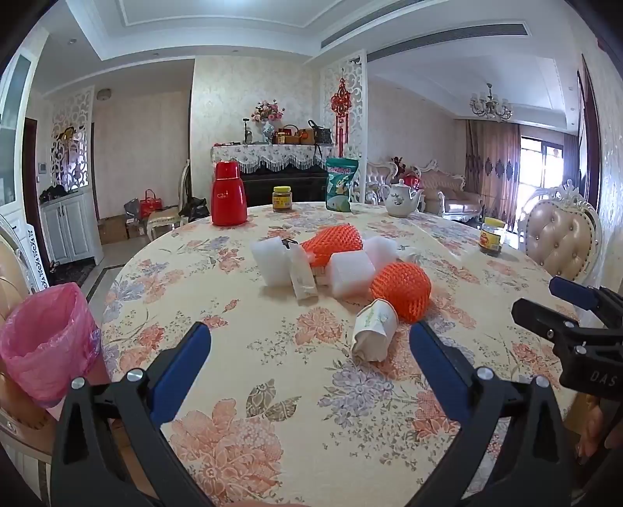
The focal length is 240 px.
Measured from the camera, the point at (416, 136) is 13.2 feet away.
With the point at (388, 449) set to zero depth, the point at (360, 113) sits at 7.3 feet.
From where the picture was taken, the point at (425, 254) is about 2.0 feet away.
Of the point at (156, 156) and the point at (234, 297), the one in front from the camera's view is the point at (234, 297).
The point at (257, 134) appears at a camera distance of 8.7 feet.
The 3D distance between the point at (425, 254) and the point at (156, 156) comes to 13.8 feet.
